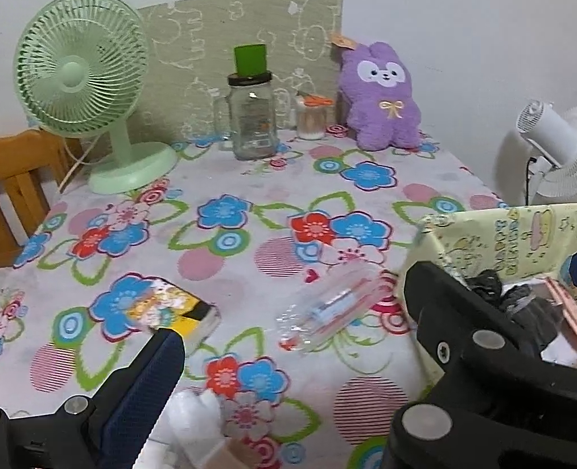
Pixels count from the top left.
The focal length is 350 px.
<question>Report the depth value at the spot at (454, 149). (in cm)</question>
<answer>About 76.9 centimetres</answer>
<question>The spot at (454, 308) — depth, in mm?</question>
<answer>About 82 millimetres</answer>
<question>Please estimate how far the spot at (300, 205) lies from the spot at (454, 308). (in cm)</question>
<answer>About 37.6 centimetres</answer>
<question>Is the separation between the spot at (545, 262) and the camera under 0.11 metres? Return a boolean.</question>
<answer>False</answer>
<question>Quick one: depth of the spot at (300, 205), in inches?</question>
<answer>About 17.8 inches</answer>
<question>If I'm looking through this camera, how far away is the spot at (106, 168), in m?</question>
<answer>About 0.555 metres</answer>
